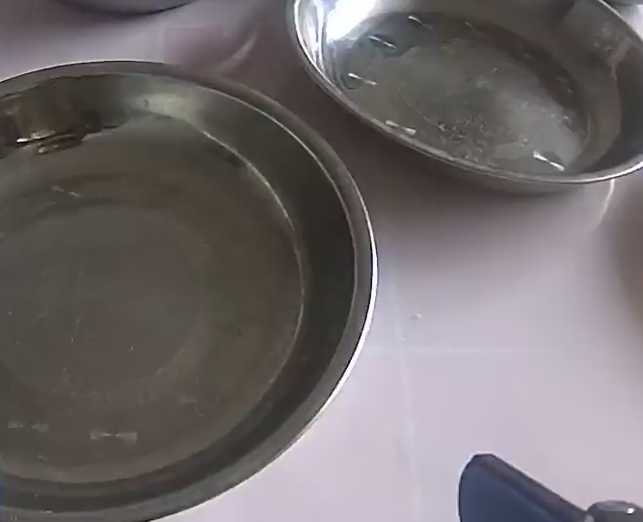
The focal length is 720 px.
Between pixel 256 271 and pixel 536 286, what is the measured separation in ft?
0.375

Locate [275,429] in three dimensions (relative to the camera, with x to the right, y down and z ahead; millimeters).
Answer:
(-13, 49, 204)

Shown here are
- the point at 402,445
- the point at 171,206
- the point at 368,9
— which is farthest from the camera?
the point at 368,9

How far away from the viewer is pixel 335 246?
25.1 centimetres

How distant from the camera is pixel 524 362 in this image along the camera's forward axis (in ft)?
0.864

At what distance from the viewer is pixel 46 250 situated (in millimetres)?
268

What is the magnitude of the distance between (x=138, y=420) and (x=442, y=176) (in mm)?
168

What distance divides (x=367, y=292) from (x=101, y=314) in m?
0.098

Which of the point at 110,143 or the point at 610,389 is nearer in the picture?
the point at 610,389

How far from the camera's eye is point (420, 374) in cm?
25.6

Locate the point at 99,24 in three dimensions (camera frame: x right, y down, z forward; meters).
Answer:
(-0.118, -0.131, 0.365)

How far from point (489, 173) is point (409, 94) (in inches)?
3.42

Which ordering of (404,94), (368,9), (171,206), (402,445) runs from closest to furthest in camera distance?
(402,445), (171,206), (404,94), (368,9)

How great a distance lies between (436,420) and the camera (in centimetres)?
24.5

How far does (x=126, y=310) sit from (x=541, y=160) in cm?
20.2

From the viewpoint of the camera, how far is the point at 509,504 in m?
0.114

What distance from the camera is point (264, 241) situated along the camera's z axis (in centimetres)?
27.2

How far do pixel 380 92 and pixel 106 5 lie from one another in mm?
152

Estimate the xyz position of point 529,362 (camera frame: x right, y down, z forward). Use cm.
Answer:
(8.0, 3.8, 26.4)

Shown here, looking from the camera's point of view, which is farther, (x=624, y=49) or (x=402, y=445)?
(x=624, y=49)

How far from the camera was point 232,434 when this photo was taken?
0.216 meters

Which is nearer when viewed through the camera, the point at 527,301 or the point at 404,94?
the point at 527,301

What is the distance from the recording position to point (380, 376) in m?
0.253
